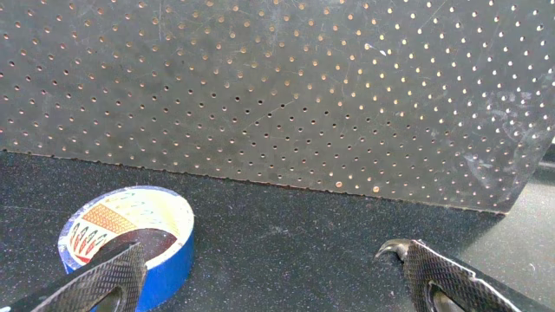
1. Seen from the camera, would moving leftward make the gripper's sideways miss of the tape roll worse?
no
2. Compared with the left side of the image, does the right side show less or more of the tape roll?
less
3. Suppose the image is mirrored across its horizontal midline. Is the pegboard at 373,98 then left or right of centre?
right
